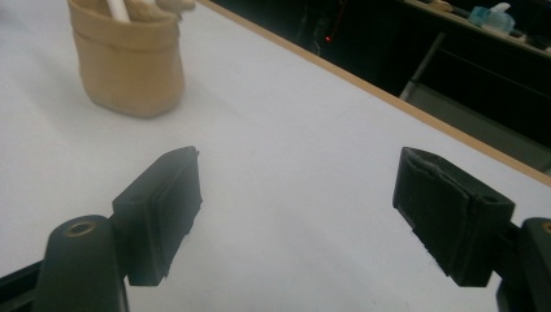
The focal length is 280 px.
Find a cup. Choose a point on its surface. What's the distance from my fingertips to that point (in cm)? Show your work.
Where the fingertips would meet: at (297, 172), depth: about 11.2 cm
Cup: at (129, 61), depth: about 21.0 cm
Forward = object depth - fingertip depth = 21.0 - 11.2 = 9.8 cm
Right of the fingertips: about -11.8 cm
Down from the fingertips: about -7.7 cm
Distance = sqrt(forward^2 + right^2 + down^2) = sqrt(9.8^2 + (-11.8)^2 + (-7.7)^2) = 17.2 cm
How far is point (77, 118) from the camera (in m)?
0.222
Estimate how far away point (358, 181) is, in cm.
25.3
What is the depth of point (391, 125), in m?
0.357
